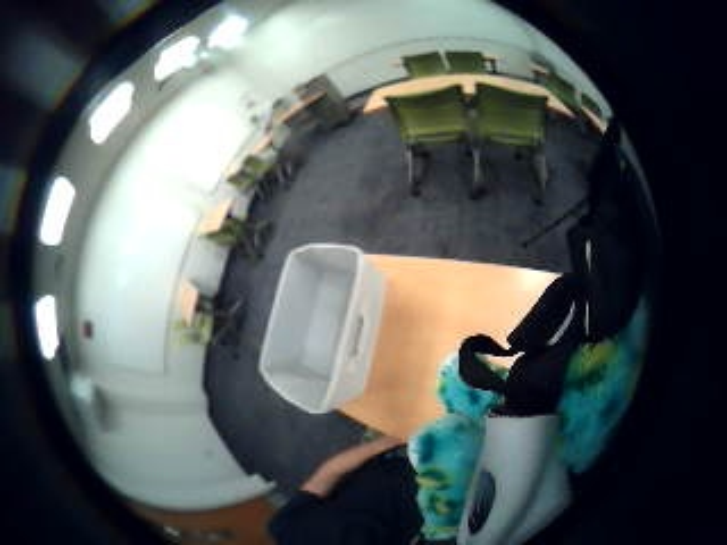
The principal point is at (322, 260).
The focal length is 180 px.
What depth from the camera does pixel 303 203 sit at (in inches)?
81.91

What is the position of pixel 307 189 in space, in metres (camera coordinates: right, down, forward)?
(-0.196, -0.914, 2.147)

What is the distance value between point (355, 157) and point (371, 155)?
0.699 ft

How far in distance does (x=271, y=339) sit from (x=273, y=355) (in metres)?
0.047

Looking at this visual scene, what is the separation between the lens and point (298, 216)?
2.023 meters

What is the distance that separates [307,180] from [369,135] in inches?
40.42

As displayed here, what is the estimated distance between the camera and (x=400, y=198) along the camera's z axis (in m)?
1.360

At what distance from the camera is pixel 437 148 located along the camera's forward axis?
1305mm

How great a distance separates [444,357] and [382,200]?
4.547ft

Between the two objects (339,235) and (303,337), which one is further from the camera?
(339,235)

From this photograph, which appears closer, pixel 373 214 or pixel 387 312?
pixel 387 312

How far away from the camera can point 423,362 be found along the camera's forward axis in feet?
1.112

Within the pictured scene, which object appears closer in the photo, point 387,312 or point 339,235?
point 387,312

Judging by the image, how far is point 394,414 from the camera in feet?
1.064

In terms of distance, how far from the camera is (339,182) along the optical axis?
1867 millimetres

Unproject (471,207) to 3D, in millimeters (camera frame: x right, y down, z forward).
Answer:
(1059, -382, 988)

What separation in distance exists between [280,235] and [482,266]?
1991 mm

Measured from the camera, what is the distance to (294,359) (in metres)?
0.465

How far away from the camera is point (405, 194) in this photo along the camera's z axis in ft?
4.431

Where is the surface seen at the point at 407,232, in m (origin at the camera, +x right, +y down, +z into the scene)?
(0.628, -0.210, 1.224)

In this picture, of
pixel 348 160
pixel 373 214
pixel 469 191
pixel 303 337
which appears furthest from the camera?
pixel 348 160

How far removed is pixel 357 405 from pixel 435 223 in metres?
1.222

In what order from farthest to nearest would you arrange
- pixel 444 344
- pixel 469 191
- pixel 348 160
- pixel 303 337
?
1. pixel 348 160
2. pixel 469 191
3. pixel 303 337
4. pixel 444 344
